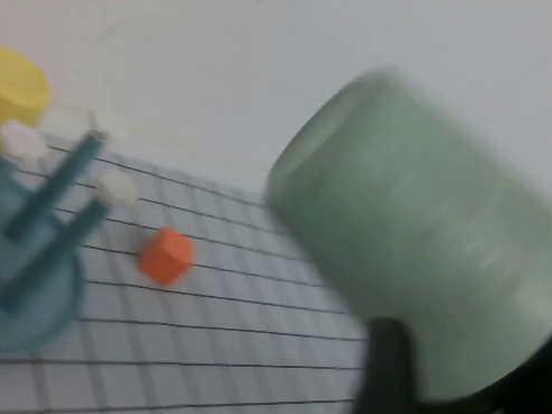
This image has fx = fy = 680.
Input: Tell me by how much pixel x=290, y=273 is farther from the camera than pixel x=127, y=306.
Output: The depth offset of pixel x=290, y=273 relative to pixel x=127, y=306 is 25.1 cm.
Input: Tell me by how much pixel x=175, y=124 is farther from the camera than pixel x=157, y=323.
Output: The depth offset of pixel x=175, y=124 relative to pixel x=157, y=323 is 13.0 cm.
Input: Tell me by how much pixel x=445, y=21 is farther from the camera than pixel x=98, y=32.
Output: The depth offset of pixel x=445, y=21 relative to pixel x=98, y=32 is 12.6 cm.
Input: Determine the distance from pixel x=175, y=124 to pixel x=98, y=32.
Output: As the crow flies, pixel x=175, y=124 to pixel x=98, y=32 is 15.5 cm.
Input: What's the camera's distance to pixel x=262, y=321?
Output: The camera is separated from pixel x=262, y=321 by 76.7 cm.
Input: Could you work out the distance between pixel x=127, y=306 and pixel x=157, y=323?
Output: The distance separating pixel x=127, y=306 and pixel x=157, y=323 is roughly 3.4 cm.
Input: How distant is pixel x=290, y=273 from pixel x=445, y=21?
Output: The estimated distance from pixel x=290, y=273 to pixel x=445, y=21 is 36.1 cm.
